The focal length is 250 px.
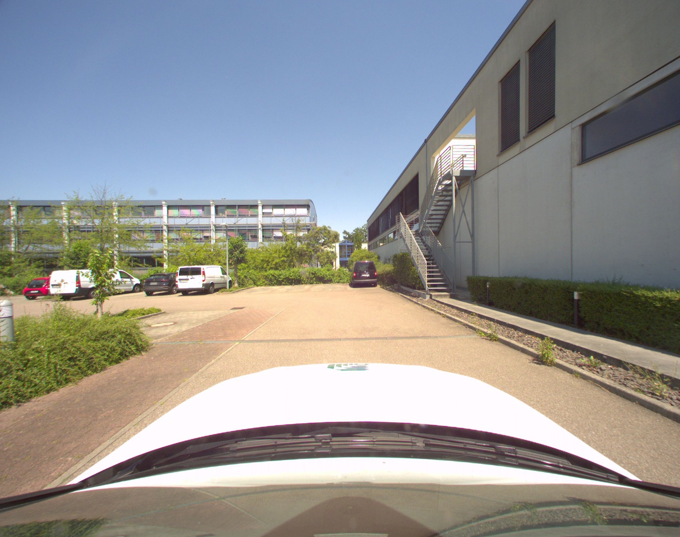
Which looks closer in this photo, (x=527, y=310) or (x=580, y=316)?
(x=580, y=316)

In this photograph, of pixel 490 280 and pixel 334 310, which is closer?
pixel 490 280

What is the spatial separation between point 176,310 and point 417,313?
32.7 ft

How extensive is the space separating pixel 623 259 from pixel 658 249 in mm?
603

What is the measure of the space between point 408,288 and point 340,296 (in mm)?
3585

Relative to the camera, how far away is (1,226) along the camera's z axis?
90.8 ft

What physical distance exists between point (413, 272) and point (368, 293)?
3065 millimetres

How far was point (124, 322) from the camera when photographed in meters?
5.06

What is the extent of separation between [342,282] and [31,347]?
61.0 ft

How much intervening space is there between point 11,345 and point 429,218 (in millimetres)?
14237

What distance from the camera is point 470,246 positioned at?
1132 cm

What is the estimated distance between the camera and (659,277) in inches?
187

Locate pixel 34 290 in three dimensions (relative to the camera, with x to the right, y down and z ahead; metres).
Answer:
(-20.51, 1.53, 16.80)

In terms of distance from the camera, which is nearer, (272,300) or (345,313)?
(345,313)

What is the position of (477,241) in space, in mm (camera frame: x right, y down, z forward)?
(5622, -1054, 10742)

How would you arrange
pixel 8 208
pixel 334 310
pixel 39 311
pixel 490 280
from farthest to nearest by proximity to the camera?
pixel 8 208, pixel 39 311, pixel 334 310, pixel 490 280

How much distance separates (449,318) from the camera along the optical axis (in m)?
7.29

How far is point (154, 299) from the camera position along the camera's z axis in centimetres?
1513

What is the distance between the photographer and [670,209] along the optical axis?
4.57 m

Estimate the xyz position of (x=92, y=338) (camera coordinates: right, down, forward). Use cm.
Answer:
(-411, 115, 415)

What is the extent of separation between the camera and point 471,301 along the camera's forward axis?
8875mm

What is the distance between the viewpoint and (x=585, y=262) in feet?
20.2

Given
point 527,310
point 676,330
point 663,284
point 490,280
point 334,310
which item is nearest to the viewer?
point 676,330
